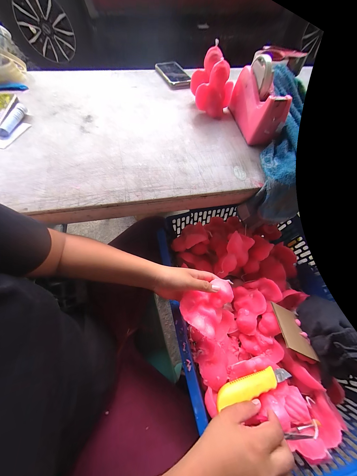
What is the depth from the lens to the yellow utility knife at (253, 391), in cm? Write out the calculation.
Opposite edges: (216, 403), (290, 374)
Actual span parallel to the image plane ≈ 14.6 cm
Span in pixels = √((290 − 216)² + (403 − 374)²) = 79 px
Focal length ≈ 160 px
Depth = focal length × actual span ÷ span in pixels = 160 × 14.6 ÷ 79 = 29.6 cm
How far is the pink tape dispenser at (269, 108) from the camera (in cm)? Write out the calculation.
Opposite edges: (279, 47), (248, 145)
Actual span parallel to the image plane ≈ 24.9 cm
Span in pixels = √((279 − 248)² + (145 − 47)²) = 103 px
Depth = focal length × actual span ÷ span in pixels = 160 × 24.9 ÷ 103 = 38.7 cm
